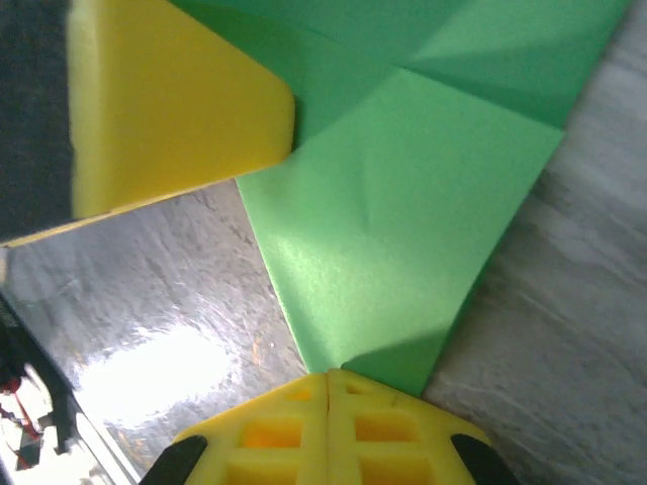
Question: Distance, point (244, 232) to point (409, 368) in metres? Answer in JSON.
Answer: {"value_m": 0.053}

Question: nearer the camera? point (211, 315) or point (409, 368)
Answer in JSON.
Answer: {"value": "point (409, 368)"}

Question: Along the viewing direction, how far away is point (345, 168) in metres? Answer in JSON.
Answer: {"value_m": 0.077}

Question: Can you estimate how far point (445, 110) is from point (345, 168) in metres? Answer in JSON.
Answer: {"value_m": 0.022}

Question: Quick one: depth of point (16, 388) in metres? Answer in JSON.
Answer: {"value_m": 0.307}

